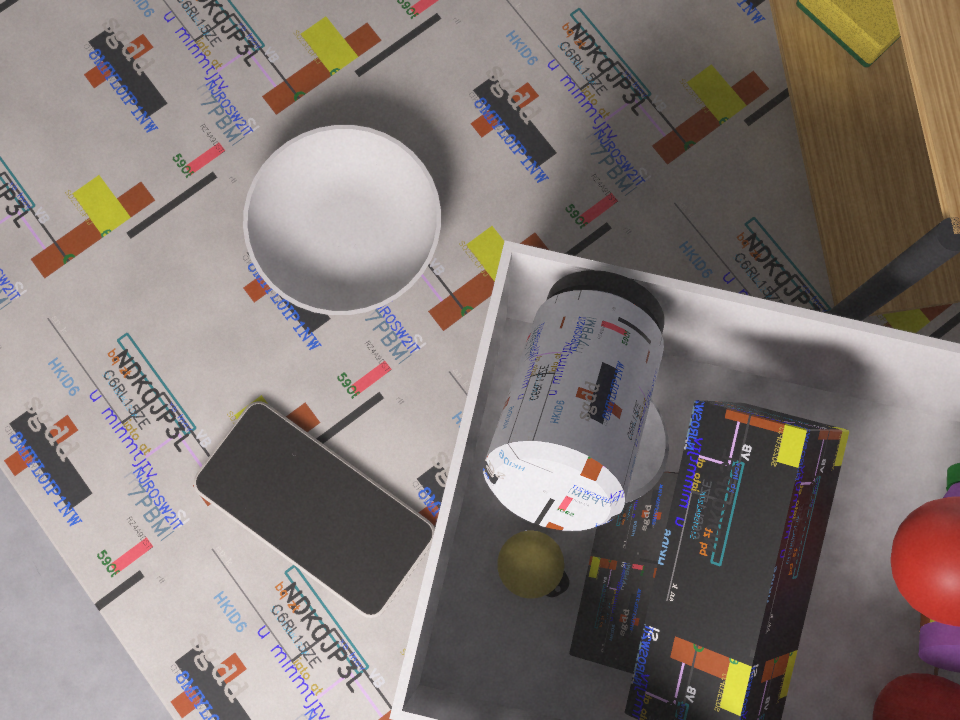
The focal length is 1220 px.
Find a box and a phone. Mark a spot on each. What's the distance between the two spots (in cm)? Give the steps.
Box: pixel (736, 565), depth ≈ 65.0 cm
Phone: pixel (315, 509), depth ≈ 80.1 cm
Offset across the image ≈ 24.6 cm
Depth offset = 80.1 - 65.0 = 15.1 cm
Total distance = √(offset across the image² + depth offset²) = √(24.6² + 15.1²) = 28.9 cm
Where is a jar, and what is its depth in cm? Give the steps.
Position in the image: (578, 403)
Edges: (540, 524), (623, 276)
Apparent size = √((623 - 540)² + (524 - 276)²) = 262 px
Physical size ≈ 14.0 cm
Depth = focal length × physical size / apparent size = 1220 × 14.0 / 262 = 65.2 cm
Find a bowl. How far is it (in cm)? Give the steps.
Position in the image: (342, 220)
Edges: (243, 220), (440, 220)
Apparent size = 440 - 243 = 197 px
Physical size ≈ 13.2 cm
Depth = focal length × physical size / apparent size = 1220 × 13.2 / 197 = 81.7 cm
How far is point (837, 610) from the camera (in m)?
0.793
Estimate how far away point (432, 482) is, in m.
0.812
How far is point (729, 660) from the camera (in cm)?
64.9
